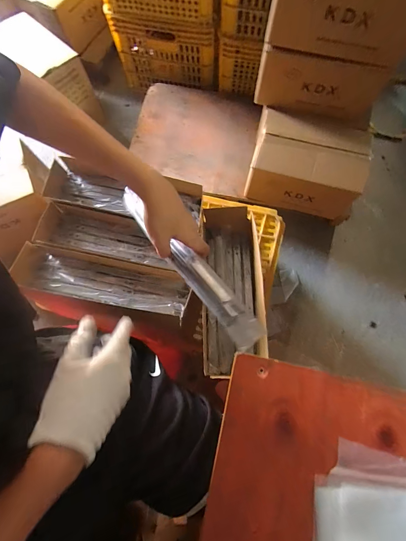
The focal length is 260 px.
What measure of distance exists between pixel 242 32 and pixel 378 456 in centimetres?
109.3

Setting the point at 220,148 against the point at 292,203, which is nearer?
the point at 292,203

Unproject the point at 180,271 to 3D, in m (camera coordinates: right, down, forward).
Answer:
(-0.036, 0.001, 0.409)

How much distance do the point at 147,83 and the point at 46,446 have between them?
1.365 meters

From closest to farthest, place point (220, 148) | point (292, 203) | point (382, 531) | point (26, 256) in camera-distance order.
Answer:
1. point (382, 531)
2. point (26, 256)
3. point (292, 203)
4. point (220, 148)

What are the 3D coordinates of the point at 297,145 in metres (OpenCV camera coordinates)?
(0.277, -0.366, 0.765)

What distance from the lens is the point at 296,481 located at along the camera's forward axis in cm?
24.9

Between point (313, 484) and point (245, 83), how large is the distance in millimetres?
1162

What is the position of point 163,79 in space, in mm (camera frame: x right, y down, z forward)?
(-168, -813, 1116)

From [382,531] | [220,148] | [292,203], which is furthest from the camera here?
[220,148]

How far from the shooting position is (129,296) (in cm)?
51.4

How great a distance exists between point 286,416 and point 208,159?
906 millimetres

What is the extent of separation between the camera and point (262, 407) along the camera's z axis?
270 millimetres

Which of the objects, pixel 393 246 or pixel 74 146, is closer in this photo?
pixel 74 146

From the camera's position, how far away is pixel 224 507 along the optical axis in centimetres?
25.0

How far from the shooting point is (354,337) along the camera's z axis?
0.893m

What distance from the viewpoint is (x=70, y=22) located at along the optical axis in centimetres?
107.7

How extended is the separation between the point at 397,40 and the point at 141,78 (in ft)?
3.211

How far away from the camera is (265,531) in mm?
242

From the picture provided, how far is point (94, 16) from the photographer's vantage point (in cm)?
108.1

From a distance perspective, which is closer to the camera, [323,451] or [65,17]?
[323,451]

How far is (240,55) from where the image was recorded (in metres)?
0.894

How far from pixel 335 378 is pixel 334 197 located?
64.9cm
